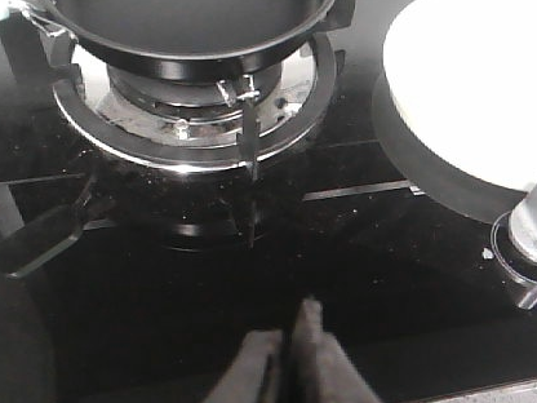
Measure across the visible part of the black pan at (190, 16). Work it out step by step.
Actual span ≈ 13.2 cm
Edge pixels: (50, 16), (324, 16)
Span in pixels = 324 - 50 = 274 px
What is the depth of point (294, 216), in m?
0.357
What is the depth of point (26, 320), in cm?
30.7
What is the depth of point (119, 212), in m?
0.348
